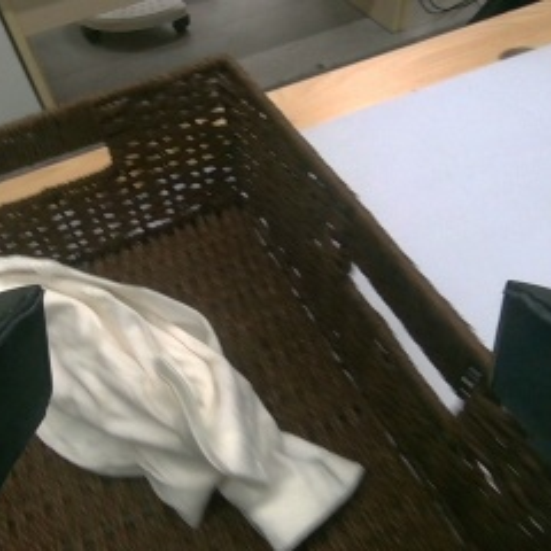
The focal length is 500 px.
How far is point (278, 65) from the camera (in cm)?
158.9
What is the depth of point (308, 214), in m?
0.263
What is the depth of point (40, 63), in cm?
177.3
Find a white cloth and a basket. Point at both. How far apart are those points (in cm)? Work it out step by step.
White cloth: at (159, 416), depth: about 22.5 cm
Basket: at (219, 219), depth: about 37.3 cm
Offset in the image plane: about 10.9 cm
Depth offset = 37.3 - 22.5 = 14.8 cm
Straight-line distance = sqrt(offset in the image plane^2 + depth offset^2) = sqrt(10.9^2 + 14.8^2) = 18.4 cm
